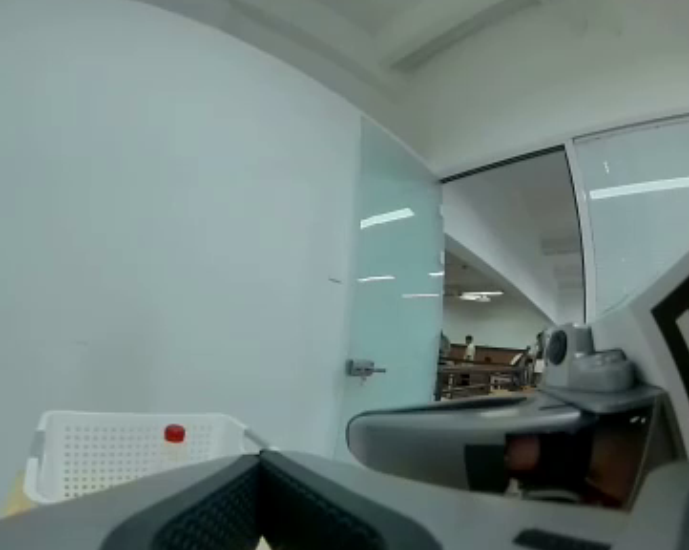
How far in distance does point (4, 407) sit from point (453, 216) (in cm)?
326.7

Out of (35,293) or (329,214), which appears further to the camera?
(329,214)

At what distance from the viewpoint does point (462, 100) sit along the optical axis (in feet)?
7.100

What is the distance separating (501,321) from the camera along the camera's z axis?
16.692 feet

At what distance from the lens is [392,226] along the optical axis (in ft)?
5.553

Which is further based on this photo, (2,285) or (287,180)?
(287,180)

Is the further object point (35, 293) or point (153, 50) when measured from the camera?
point (153, 50)

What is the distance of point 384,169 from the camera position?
1.710 metres

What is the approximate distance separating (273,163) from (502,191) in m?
2.712

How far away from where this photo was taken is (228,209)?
3.456 ft

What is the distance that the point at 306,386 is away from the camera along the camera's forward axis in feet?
4.072

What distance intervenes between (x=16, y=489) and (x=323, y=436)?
1.257 m

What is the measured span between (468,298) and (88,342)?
5.640 m

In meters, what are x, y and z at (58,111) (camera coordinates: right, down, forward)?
(-0.903, -0.611, 0.610)

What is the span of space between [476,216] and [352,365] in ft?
8.675

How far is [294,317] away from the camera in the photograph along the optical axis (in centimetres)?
123.0

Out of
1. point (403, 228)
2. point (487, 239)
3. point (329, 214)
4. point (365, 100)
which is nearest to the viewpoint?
point (329, 214)

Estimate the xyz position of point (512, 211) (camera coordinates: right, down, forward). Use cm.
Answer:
(199.2, -76.4, 339.0)

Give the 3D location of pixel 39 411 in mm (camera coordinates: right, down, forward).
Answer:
(-895, 404, 488)

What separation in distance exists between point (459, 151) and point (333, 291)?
1533 mm

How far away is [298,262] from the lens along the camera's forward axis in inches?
50.20

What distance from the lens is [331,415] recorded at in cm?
134.1

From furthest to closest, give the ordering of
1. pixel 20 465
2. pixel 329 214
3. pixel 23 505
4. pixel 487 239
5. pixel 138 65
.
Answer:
pixel 487 239 > pixel 329 214 > pixel 138 65 > pixel 20 465 > pixel 23 505
